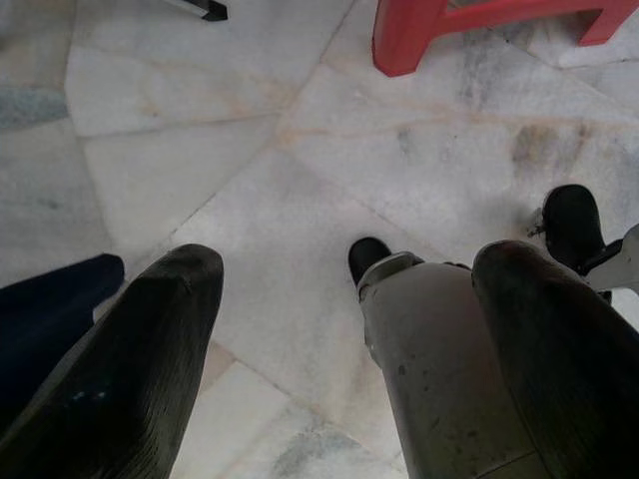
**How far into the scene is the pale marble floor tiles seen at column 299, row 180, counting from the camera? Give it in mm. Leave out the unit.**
616

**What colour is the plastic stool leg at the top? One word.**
Red

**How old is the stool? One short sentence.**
The photo can't show how old the stool is.

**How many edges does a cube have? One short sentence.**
A cube has twelve edges.

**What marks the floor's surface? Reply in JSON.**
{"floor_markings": ["brownish veins", "grey patches"]}

